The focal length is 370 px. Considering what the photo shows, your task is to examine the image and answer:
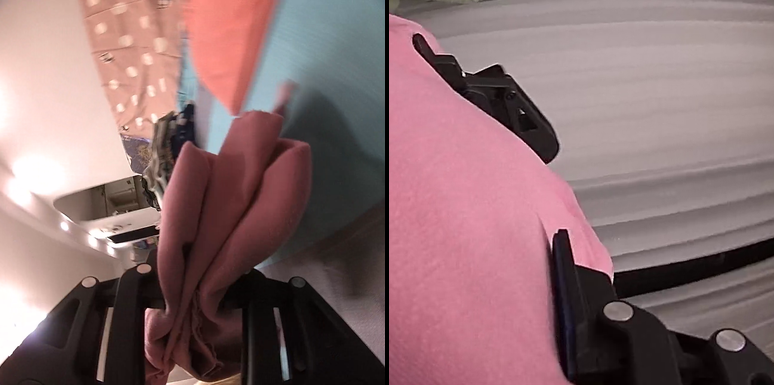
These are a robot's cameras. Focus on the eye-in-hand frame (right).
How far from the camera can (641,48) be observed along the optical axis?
4.270 ft

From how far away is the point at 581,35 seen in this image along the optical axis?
1.249 m

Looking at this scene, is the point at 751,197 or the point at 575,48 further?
the point at 751,197

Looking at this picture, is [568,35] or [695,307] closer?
[568,35]

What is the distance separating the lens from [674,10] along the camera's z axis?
1284mm

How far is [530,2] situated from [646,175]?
77.6cm

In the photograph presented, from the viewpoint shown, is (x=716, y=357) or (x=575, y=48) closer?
(x=716, y=357)

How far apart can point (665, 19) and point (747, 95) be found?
0.486 meters

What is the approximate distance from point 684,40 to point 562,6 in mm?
495

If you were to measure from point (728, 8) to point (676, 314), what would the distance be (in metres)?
1.294

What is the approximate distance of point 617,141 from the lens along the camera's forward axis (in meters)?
1.370

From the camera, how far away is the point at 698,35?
133.1cm

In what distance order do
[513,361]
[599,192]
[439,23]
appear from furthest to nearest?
[599,192] > [439,23] > [513,361]

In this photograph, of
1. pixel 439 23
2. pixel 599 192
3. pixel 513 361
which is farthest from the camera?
pixel 599 192

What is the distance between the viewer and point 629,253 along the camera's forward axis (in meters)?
1.455

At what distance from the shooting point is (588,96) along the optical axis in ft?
4.296

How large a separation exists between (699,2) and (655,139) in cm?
59.1

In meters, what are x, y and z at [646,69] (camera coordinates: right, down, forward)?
(0.254, -0.457, 1.325)

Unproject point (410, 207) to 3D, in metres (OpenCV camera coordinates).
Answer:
(-0.032, 0.003, 0.065)

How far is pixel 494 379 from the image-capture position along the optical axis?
57 mm

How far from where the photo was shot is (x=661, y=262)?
1.485 m

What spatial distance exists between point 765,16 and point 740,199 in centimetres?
81.7

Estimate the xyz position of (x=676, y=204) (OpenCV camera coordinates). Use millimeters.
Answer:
(384, 53, 1461)
